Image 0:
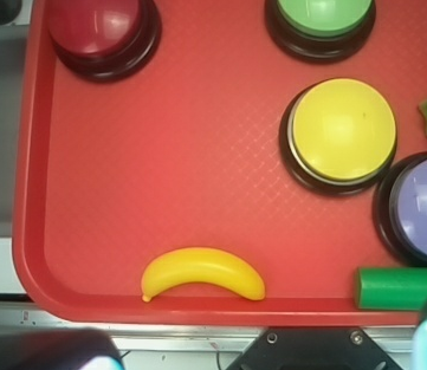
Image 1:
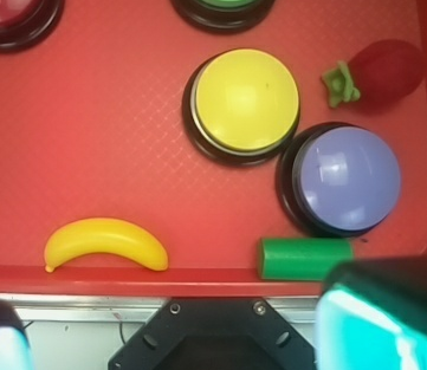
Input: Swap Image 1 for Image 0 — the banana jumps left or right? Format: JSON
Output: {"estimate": "right"}
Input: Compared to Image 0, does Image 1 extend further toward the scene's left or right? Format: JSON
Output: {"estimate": "right"}
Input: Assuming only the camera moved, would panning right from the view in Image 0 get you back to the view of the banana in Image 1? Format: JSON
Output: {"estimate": "yes"}
